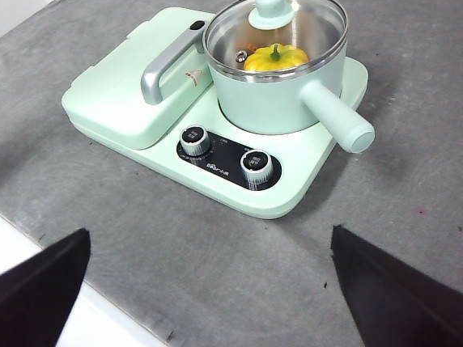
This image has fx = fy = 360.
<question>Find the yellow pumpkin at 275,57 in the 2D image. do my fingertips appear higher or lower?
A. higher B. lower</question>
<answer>B. lower</answer>
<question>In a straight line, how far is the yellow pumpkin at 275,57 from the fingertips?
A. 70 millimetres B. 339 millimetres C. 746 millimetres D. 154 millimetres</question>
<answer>B. 339 millimetres</answer>
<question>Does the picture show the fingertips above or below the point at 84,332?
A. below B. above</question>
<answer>B. above</answer>
